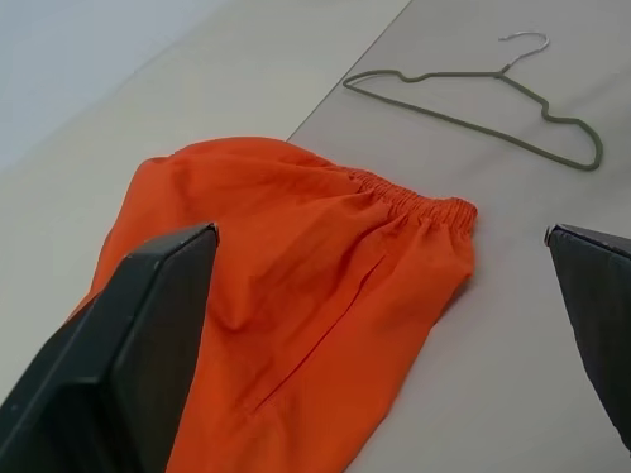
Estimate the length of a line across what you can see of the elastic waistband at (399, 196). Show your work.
Actual size ≈ 9.2 cm
Opposite edges: (359, 185), (475, 219)
Size in pixels = sqrt((475 - 359)^2 + (219 - 185)^2) = 121 px
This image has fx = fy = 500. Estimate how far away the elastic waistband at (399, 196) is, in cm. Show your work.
Depth = focal length * actual size / size in pixels = 500 * 9.2 / 121 = 38.0 cm
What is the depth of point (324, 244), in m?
0.333
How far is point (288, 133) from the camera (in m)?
0.529
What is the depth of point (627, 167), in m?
0.347
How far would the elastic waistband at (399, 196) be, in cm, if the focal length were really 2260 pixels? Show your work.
Depth = focal length * actual size / size in pixels = 2260 * 9.2 / 121 = 171.8 cm
